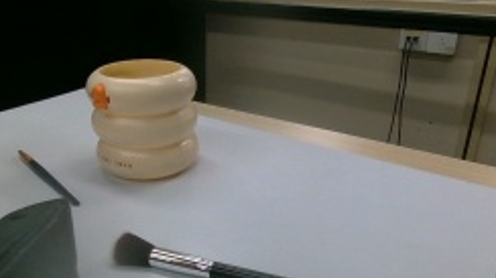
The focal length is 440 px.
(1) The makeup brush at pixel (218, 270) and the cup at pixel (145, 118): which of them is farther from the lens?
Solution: The cup.
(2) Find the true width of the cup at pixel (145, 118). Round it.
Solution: 10 centimetres.
